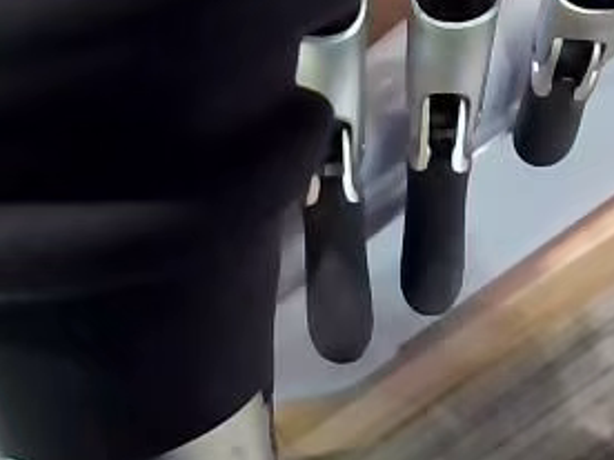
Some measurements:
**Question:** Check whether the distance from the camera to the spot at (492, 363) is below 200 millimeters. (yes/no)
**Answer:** No

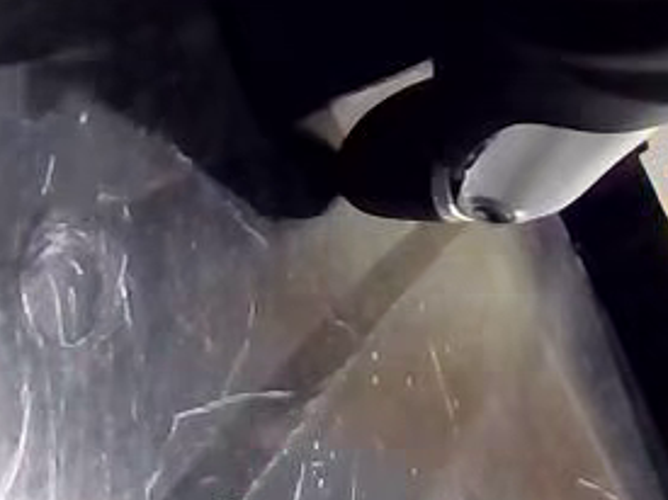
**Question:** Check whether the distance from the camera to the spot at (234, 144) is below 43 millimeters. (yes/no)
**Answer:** No

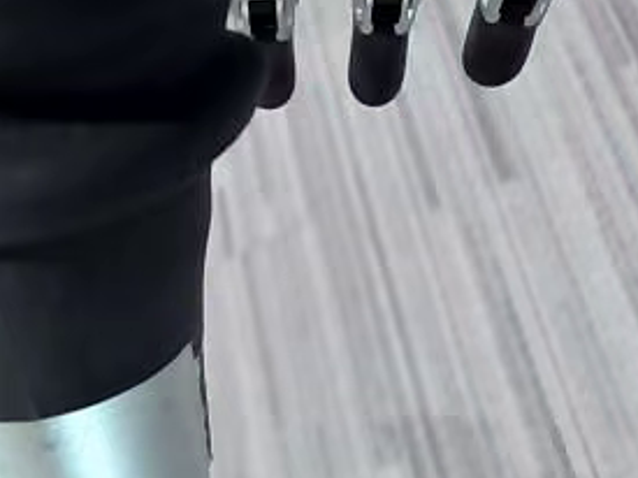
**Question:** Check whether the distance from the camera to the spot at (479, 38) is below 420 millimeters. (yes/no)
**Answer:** Yes

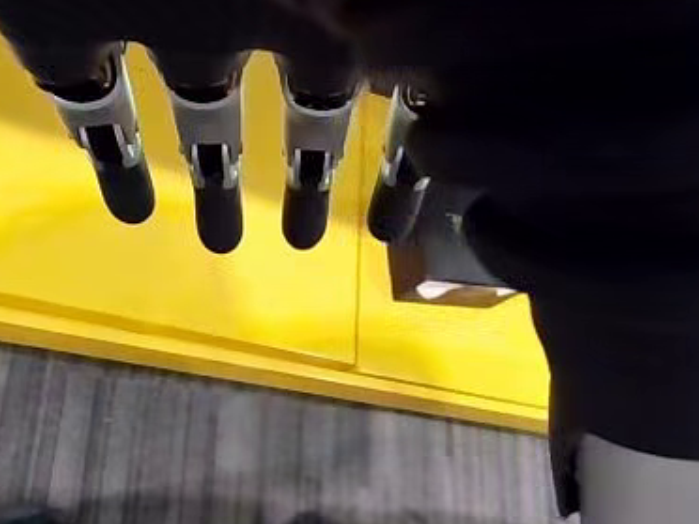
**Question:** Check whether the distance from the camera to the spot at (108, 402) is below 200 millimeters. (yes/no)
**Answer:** No

